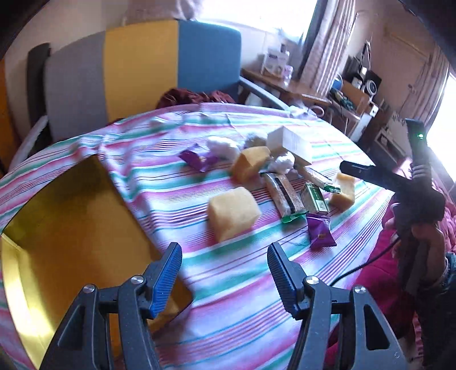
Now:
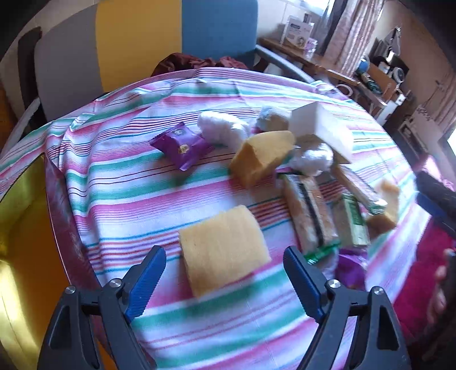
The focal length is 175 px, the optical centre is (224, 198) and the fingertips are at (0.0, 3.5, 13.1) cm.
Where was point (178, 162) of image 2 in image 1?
[199, 167]
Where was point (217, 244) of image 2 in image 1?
[232, 205]
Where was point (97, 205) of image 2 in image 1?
[145, 192]
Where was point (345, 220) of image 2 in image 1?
[309, 198]
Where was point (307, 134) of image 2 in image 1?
[278, 148]
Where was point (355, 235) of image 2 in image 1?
[317, 206]
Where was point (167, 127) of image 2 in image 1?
[185, 147]
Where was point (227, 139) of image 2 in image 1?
[227, 153]
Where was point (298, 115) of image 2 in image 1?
[271, 136]
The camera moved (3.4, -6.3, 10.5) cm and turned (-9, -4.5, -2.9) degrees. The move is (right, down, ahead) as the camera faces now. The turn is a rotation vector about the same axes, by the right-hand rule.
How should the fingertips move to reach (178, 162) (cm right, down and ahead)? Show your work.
In image 1: (199, 167)
Lens distortion: small
Without the rotation = (199, 167) rotated by (9, 4.5, 2.9) degrees = (215, 137)
Shift in x = 215 − 178 = 37 px
Pixels from centre = 215 − 224 = -9 px
Depth = (focal length × move right − pixels from centre × move ahead) / shift = (175 × 3.4 − (-9) × 10.5) / 37 = (595 − (-94.5)) / 37 = 689.5 / 37 = 18.6 cm
Right of the camera ≈ -5.1 cm
Down from the camera ≈ -4.0 cm
From the fingertips = (right, down, depth) − fingertips = (-5.1, -4.0, 18.6) − (0.0, 3.5, 13.1) = (-5.1, -7.5, 5.5) cm
Would closing now pinch that exact spot? no
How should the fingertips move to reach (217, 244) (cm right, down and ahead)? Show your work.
In image 1: (232, 205)
Lens distortion: small
Without the rotation = (232, 205) rotated by (9, 4.5, 2.9) degrees = (246, 178)
Shift in y = 178 − 244 = -66 px
Pixels from centre = 178 − 198 = -20 px
Depth = (focal length × move down − pixels from centre × move ahead) / shift = (175 × (-6.3) − (-20) × 10.5) / (-66) = (-1102.5 − (-210)) / (-66) = -892.5 / (-66) = 13.5 cm
Right of the camera = (x − centre x) × depth / focal length = (217 − 224) × 13.5 / 175 = -0.5 cm
Down from the camera = (y − centre y) × depth / focal length = (244 − 198) × 13.5 / 175 = 3.5 cm
From the fingertips = (right, down, depth) − fingertips = (-0.5, 3.5, 13.5) − (0.0, 3.5, 13.1) = (-0.5, 0.0, 0.4) cm
Would closing now pinch that exact spot? yes
